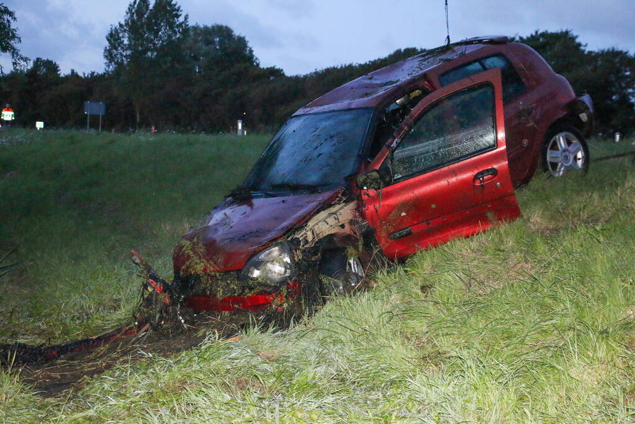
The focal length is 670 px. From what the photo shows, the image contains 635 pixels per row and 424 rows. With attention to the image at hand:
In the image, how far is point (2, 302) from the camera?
7.10 m

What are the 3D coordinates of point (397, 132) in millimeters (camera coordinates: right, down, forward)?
(677, -672, 5672)

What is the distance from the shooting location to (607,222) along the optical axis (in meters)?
5.59

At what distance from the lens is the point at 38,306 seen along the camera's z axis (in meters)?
6.91

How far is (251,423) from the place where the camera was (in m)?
3.51

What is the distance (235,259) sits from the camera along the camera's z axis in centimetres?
494

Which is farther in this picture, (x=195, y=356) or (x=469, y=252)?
(x=469, y=252)

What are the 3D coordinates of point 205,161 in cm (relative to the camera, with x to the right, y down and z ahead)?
(-295, -132, 1759)

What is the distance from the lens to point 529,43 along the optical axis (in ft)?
117

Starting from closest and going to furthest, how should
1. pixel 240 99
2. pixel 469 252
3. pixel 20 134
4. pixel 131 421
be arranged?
pixel 131 421 < pixel 469 252 < pixel 20 134 < pixel 240 99

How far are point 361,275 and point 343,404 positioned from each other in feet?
5.90

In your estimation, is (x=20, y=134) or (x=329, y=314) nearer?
(x=329, y=314)

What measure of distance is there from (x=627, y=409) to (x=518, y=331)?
849 millimetres

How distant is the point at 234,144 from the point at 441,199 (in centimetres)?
1617

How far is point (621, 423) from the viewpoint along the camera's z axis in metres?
3.19

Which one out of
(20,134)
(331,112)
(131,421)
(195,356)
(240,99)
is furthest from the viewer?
(240,99)

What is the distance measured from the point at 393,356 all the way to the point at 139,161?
15204mm

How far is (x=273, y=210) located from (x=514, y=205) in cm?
203

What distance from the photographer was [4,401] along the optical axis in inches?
160

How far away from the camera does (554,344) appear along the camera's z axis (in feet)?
12.5

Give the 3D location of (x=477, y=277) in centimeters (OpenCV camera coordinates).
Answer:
(119, 49, 501)

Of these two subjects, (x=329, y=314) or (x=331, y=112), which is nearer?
(x=329, y=314)

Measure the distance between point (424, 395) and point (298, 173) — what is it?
2.86 metres
